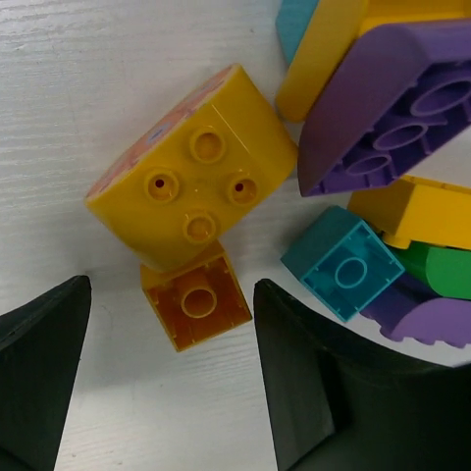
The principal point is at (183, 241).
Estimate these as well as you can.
1. With axes x right, y down, z forward, give the vector in meters that goes from the camera to the small teal square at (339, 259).
(0.059, 0.007, 0.144)
